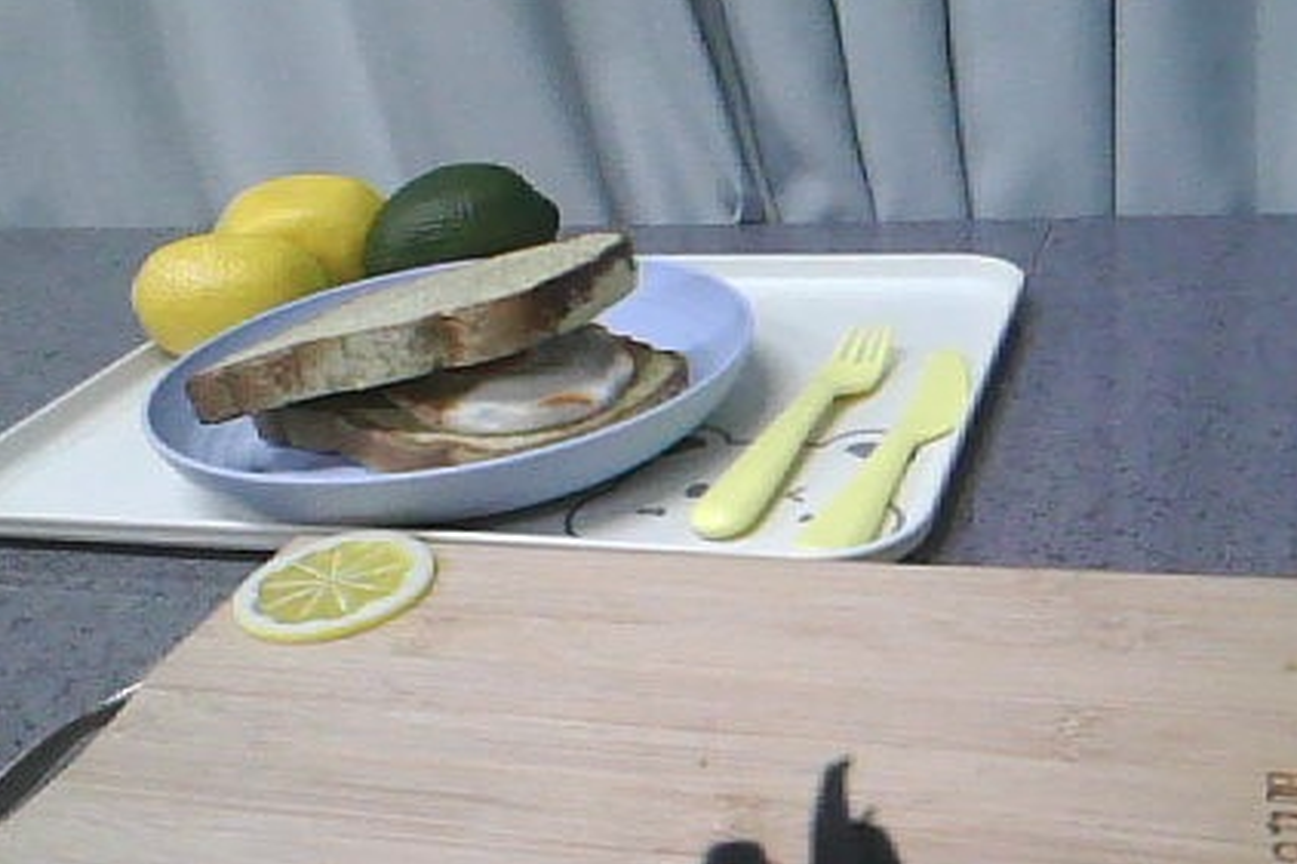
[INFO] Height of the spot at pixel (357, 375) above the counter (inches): 2.3
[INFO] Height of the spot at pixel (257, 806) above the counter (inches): 0.8
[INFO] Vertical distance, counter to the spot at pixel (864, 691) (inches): 0.8
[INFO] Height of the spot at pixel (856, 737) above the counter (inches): 0.8
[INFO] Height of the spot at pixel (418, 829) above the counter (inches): 0.8
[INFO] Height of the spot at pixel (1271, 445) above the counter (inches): 0.0
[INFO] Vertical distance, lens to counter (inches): 9.2
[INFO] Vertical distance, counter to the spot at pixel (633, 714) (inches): 0.8
